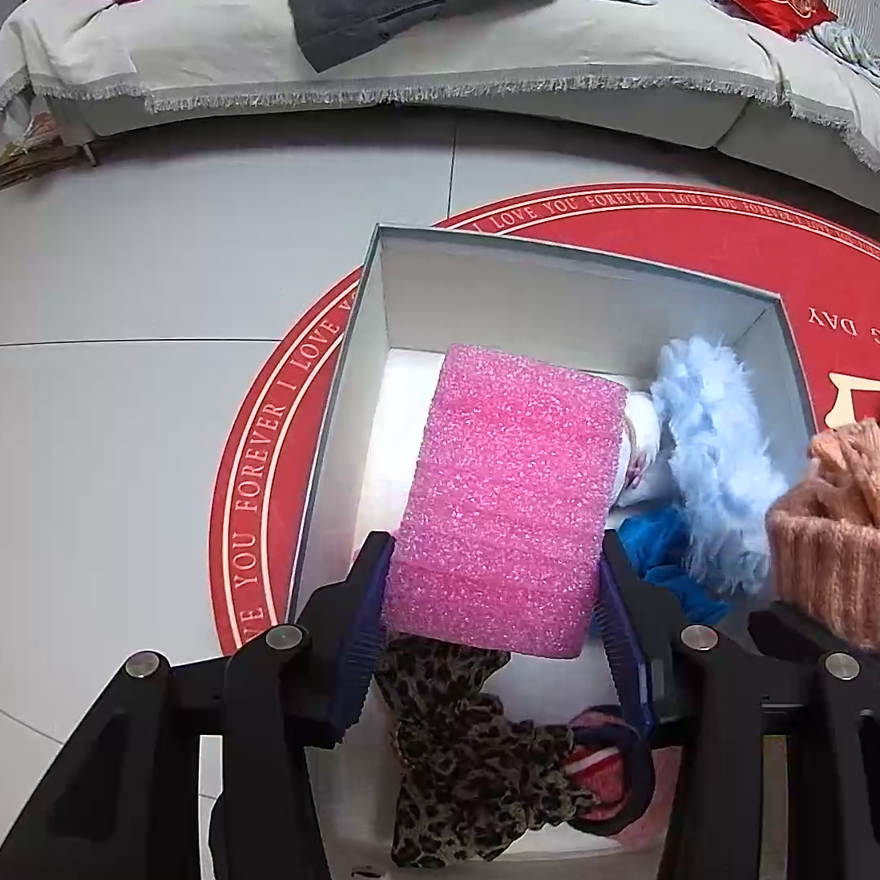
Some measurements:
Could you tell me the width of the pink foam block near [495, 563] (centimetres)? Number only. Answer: 4.3
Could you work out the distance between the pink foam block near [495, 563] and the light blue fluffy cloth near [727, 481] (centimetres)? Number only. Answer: 12.8
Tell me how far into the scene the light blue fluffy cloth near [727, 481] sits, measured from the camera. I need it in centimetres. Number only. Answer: 18.7
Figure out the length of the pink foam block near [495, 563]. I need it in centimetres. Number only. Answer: 6.6
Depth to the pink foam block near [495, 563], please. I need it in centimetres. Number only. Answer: 10.2
